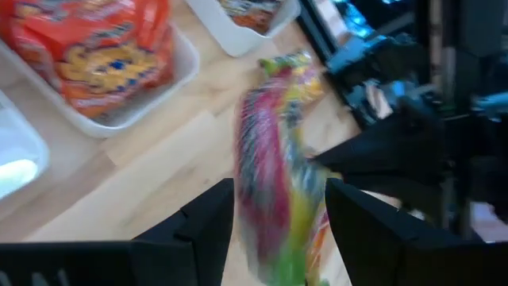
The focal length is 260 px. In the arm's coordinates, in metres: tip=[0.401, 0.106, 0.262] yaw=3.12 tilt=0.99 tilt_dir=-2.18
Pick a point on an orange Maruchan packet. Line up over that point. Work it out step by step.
Orange Maruchan packet: pixel (94, 44)
Going straight down, the gripper lands at: (264, 195)
Error right in the picture ≈ -0.081 m
Error up in the picture ≈ 0.131 m
Picture right, in the arm's axes = (cos(yaw), sin(yaw)) = (cos(3.12), sin(3.12)) = (-1.000, 0.022)
Picture up, in the arm's axes = (-sin(yaw), cos(yaw)) = (-0.022, -1.000)
Move = error right * picture right + error up * picture up = -0.081 * (-1.000, 0.022) + 0.131 * (-0.022, -1.000) = (0.078, -0.133) m
Goal = tip + move = (0.401, 0.106) + (0.078, -0.133) = (0.479, -0.027) m
Distance to move = sqrt(0.078^2 + (-0.133)^2) = 0.154 m
Already lined up (within 0.02 m)? 0.154 >= 0.02, so no
